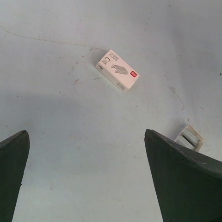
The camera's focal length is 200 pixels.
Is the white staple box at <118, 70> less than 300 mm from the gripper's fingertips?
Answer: Yes.
